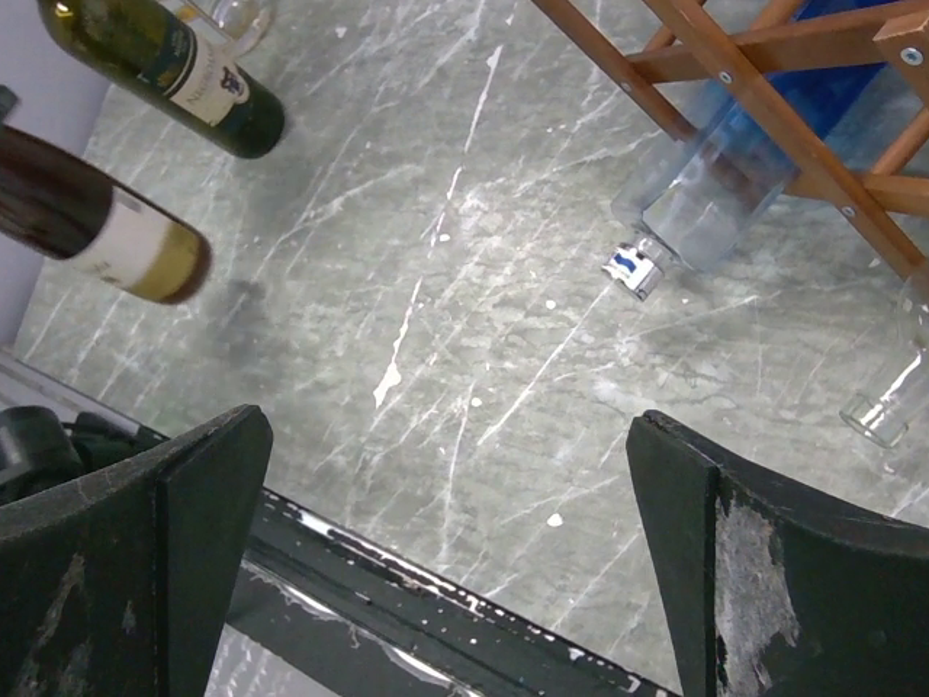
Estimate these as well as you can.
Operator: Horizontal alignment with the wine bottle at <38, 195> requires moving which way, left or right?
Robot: left
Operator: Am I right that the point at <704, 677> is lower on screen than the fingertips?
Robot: yes
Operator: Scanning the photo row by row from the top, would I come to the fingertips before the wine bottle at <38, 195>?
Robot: no
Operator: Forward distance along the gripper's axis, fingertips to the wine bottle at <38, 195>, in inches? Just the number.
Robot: 10.2
